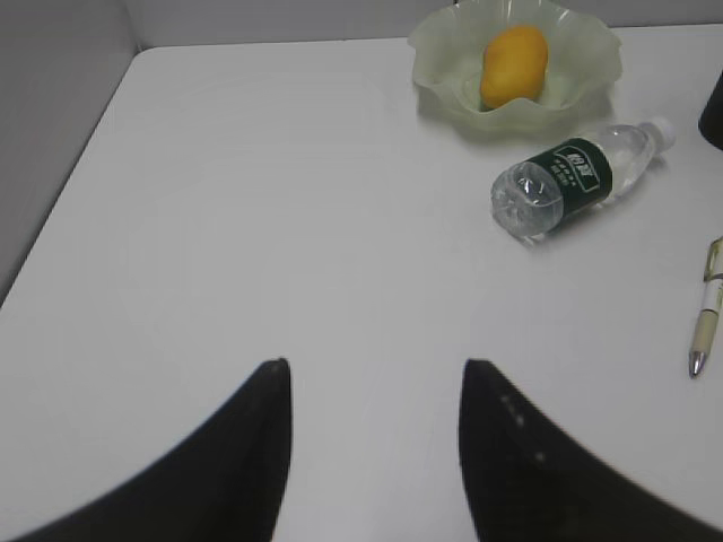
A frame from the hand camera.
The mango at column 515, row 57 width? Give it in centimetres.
5.9

